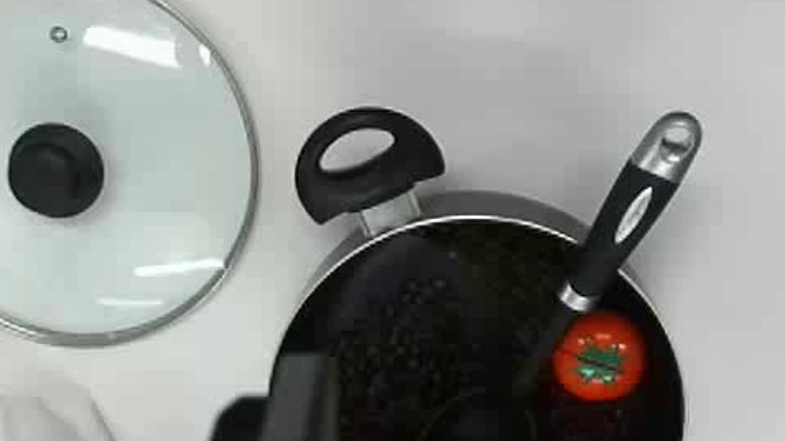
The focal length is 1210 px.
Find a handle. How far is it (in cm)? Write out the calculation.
Pixel: (348, 188)
Edge pixels: (295, 183), (427, 132)
Apparent size = sqrt((427 - 295)^2 + (183 - 132)^2) = 142 px
Real size ≈ 8.0 cm
Distance = focal length * real size / apparent size = 1210 * 8.0 / 142 = 68.2 cm
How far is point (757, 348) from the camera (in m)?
0.80
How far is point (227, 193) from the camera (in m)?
0.79
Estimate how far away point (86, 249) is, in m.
0.81
